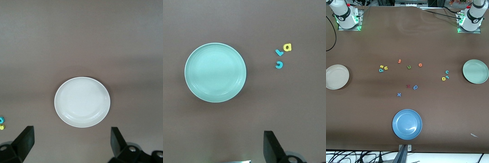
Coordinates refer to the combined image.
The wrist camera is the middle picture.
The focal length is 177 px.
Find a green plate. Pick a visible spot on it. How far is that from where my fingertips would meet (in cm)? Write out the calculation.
Where the fingertips would meet: at (212, 134), depth ≈ 16.4 cm
Green plate: at (215, 72), depth ≈ 58.7 cm
Forward = object depth - fingertip depth = 58.7 - 16.4 = 42.3 cm
Right of the fingertips ≈ -1.6 cm
Down from the fingertips ≈ -4.7 cm
Straight-line distance = √(forward² + right² + down²) = √(42.3² + (-1.6)² + (-4.7)²) = 42.6 cm
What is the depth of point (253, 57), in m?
0.58
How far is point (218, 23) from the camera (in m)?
0.56
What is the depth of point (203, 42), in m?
0.57
